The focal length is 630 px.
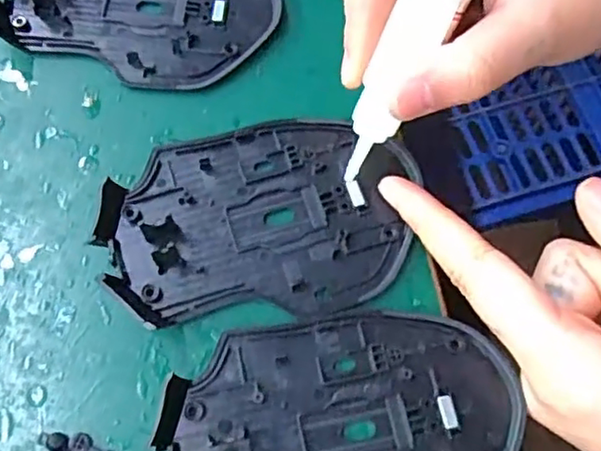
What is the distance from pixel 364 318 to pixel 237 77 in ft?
0.36

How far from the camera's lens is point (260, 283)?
0.22 metres

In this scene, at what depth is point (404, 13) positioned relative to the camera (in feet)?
0.68

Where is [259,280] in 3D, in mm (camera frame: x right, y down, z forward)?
(-15, 19, 224)

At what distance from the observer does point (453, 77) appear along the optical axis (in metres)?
0.20

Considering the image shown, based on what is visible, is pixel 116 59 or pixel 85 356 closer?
pixel 85 356

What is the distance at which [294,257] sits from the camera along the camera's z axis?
8.96 inches

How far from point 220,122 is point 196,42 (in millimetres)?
36

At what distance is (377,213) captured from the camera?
0.766ft

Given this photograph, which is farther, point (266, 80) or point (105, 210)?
point (266, 80)

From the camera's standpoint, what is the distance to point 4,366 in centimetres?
21.1

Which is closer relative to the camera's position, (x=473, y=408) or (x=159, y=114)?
(x=473, y=408)

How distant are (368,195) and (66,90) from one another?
5.00 inches

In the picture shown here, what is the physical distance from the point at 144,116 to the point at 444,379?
147 millimetres

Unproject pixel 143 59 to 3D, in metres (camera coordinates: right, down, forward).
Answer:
(-0.064, -0.068, 0.250)

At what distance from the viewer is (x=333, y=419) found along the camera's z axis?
0.21m

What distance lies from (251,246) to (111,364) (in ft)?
0.21

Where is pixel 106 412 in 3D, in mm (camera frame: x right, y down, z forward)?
(-65, 62, 209)

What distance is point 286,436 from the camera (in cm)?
20.9

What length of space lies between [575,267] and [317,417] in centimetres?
9.9

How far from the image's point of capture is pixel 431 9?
0.20 meters
